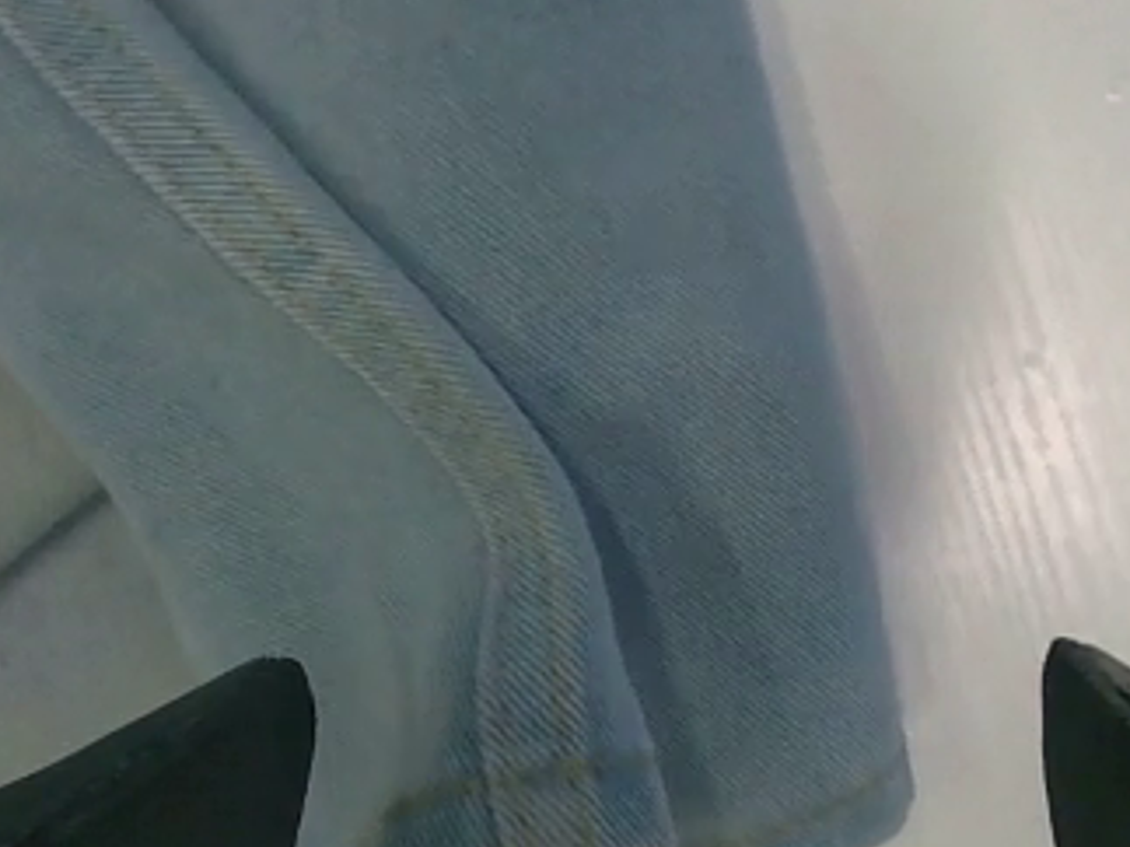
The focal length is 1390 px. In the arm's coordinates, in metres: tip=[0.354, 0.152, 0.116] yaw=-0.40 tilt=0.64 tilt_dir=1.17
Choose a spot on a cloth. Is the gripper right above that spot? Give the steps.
Cloth: pixel (260, 29)
Going straight down, the gripper lands at: (682, 614)
Gap right in the image ≈ -0.051 m
Gap up in the image ≈ 0.071 m
Image right, in the arm's axes = (cos(yaw), sin(yaw)) = (cos(-0.40), sin(-0.40)) = (0.921, -0.389)
Image up, in the arm's axes = (-sin(yaw), cos(yaw)) = (0.389, 0.921)
Move = gap right * image right + gap up * image up = -0.051 * (0.921, -0.389) + 0.071 * (0.389, 0.921) = (-0.019, 0.085) m
Goal = tip + move = (0.354, 0.152) + (-0.019, 0.085) = (0.335, 0.237) m
Length of the move = sqrt((-0.019)^2 + 0.085^2) = 0.087 m
Lined up (within 0.02 m)? 0.087 >= 0.02, so no
